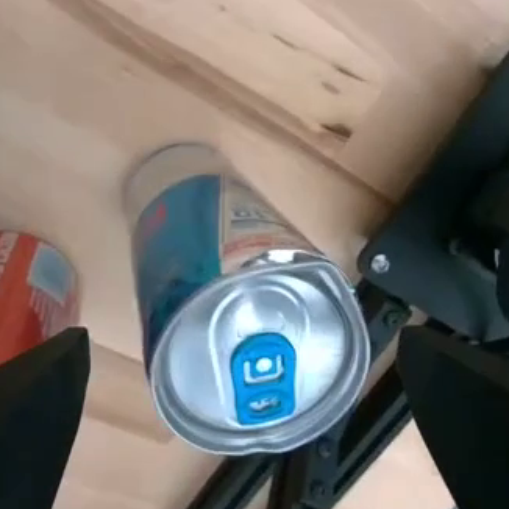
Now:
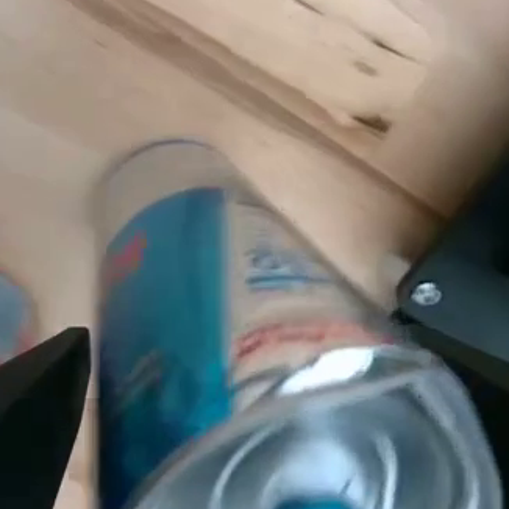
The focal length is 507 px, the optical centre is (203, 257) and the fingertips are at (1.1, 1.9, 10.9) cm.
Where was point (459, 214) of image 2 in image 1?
[404, 200]
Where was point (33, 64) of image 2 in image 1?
[78, 85]
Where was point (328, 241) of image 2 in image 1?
[305, 223]
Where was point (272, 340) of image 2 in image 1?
[242, 246]
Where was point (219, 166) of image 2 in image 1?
[218, 159]
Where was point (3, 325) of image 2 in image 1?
[59, 281]
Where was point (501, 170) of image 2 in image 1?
[434, 166]
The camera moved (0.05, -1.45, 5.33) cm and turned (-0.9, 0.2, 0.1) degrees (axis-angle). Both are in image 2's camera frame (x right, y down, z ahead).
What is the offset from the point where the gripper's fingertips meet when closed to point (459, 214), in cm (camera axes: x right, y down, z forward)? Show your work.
In image 1: (404, 200)
Lens distortion: small
With the camera's turn undone = (404, 200) rotated by (0.9, -0.2, -0.1) degrees = (402, 192)
Parallax in x = 402 - 459 = -57 px
Pixels from centre = 402 - 203 = 199 px
Depth = (focal length * move right - pixels from centre * move ahead) / parallax = (507 * 0.05 - 199 * 5.33) / (-57) = (25.35 - 1060.67) / (-57) = -1035.32 / (-57) = 18.2 cm
Right of the camera = (x - centre x) * depth / focal length = (459 - 203) * 18.2 / 507 = 9.2 cm
Down from the camera = (y - centre y) * depth / focal length = (214 - 257) * 18.2 / 507 = -1.5 cm
From the fingertips = (right, down, depth) - fingertips = (9.2, -1.5, 18.2) - (1.1, 1.9, 10.9) = (8.1, -3.4, 7.3) cm
Between the fingers? no
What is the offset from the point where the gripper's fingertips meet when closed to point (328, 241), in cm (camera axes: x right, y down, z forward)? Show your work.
In image 1: (305, 223)
Lens distortion: small
With the camera's turn undone = (305, 223) rotated by (0.9, -0.2, -0.1) degrees = (303, 215)
Parallax in y = 215 - 241 = -26 px
Pixels from centre = 215 - 257 = -42 px
Depth = (focal length * move down - pixels from centre * move ahead) / parallax = (507 * (-1.45) - (-42) * 5.33) / (-26) = (-735.15 - (-223.86)) / (-26) = -511.29 / (-26) = 19.7 cm
Right of the camera = (x - centre x) * depth / focal length = (328 - 203) * 19.7 / 507 = 4.9 cm
Down from the camera = (y - centre y) * depth / focal length = (241 - 257) * 19.7 / 507 = -0.6 cm
From the fingertips = (right, down, depth) - fingertips = (4.9, -0.6, 19.7) - (1.1, 1.9, 10.9) = (3.8, -2.5, 8.8) cm
Between the fingers? no
